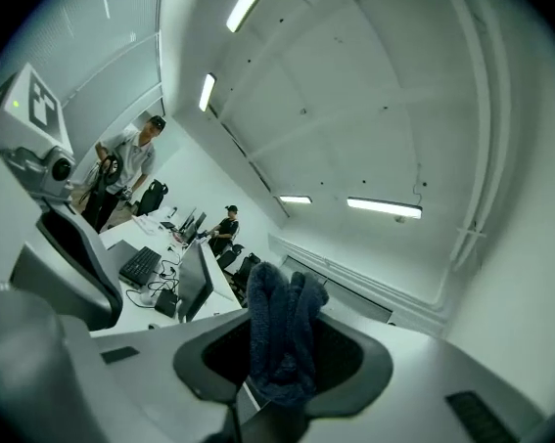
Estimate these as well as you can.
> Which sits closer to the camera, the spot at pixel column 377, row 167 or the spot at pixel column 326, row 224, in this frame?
The spot at pixel column 377, row 167.
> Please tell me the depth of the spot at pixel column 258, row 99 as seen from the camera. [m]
2.55 meters.
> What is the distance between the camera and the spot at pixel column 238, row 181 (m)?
4.66 meters, roughly.
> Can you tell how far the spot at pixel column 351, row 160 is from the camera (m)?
The depth is 2.39 meters.
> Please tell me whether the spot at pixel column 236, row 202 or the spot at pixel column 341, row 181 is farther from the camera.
The spot at pixel column 236, row 202 is the farther one.
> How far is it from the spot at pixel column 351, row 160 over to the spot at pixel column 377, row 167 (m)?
I'd say 0.47 meters.
